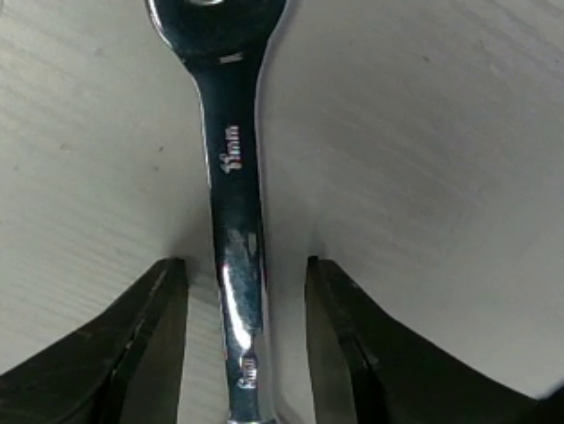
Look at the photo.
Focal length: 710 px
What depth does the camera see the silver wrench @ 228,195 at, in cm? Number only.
13.4
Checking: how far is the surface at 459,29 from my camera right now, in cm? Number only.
12.2
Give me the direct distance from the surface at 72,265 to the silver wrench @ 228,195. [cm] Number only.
3.8
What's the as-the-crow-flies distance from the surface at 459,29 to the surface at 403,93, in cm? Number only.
1.5
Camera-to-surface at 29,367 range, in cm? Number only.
8.7
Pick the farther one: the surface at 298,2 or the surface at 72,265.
surface at 72,265
